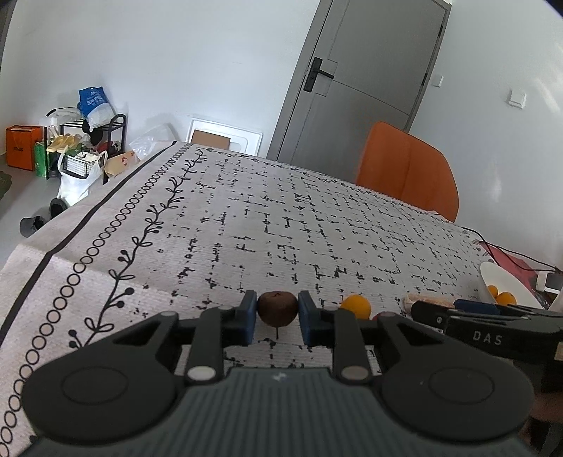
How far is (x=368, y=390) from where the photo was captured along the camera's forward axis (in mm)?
52

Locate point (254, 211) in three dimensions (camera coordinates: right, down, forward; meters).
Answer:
(-0.027, -0.026, 0.289)

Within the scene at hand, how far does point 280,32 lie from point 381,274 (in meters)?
1.580

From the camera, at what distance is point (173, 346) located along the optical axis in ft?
0.267

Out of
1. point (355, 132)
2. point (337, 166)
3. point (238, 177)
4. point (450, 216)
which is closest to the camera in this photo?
point (238, 177)

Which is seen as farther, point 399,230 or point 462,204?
point 462,204

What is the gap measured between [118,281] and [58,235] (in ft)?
0.268

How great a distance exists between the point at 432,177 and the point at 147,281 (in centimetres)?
93.2

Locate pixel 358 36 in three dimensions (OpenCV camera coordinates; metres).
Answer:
(0.494, -1.243, 1.231)

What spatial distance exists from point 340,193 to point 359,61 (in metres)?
1.415

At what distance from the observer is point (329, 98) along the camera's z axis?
1.463m

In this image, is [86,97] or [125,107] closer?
[86,97]

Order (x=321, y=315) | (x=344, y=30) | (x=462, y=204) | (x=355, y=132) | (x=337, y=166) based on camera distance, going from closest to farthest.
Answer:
(x=321, y=315)
(x=462, y=204)
(x=344, y=30)
(x=355, y=132)
(x=337, y=166)

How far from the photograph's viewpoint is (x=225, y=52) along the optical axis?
4.189ft

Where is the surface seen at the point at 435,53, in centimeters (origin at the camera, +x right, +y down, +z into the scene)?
(108.4, -125.9, 124.8)

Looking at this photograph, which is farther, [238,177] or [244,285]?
[238,177]

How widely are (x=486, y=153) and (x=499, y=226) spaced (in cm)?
37.4

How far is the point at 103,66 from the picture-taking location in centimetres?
118.3

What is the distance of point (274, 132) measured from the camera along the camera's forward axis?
61.77 inches

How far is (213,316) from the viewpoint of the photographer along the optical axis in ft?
0.304

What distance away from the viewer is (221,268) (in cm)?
19.7

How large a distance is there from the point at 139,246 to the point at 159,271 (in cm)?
3.3

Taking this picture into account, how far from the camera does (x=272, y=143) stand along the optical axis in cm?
160.7
